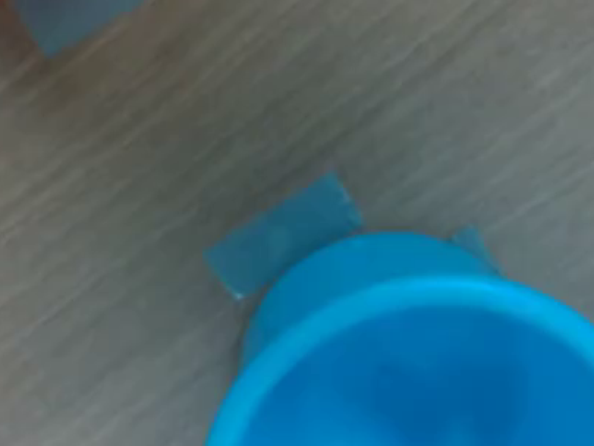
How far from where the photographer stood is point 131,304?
0.254 meters

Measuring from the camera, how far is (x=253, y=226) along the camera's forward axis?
25.1 cm

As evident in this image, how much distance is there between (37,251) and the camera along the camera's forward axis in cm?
25.0

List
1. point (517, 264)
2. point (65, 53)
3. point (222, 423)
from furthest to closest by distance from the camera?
1. point (517, 264)
2. point (65, 53)
3. point (222, 423)

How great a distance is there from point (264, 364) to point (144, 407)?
91 mm

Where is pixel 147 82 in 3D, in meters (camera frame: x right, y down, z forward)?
(-0.040, -0.037, 0.241)

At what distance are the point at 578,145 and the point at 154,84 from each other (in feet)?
0.386

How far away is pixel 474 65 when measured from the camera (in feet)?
0.802

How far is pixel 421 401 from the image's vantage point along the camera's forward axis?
0.261m

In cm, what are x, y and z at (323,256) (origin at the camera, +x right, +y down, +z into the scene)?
(0.7, 0.9, 24.0)

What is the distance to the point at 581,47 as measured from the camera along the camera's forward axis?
0.245m

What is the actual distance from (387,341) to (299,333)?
7.9 cm

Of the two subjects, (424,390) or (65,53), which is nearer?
(65,53)

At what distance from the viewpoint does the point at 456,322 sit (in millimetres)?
253

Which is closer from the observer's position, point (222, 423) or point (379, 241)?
point (222, 423)

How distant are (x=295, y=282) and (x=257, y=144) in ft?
0.136

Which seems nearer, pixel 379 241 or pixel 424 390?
pixel 379 241

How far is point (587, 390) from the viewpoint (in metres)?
0.201

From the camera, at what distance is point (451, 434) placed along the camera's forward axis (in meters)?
0.263

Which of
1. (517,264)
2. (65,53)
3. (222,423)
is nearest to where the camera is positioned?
(222,423)

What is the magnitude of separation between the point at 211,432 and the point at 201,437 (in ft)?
0.268

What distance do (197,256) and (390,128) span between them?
0.065 metres

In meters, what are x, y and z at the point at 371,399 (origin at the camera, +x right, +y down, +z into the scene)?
(0.022, 0.052, 0.260)
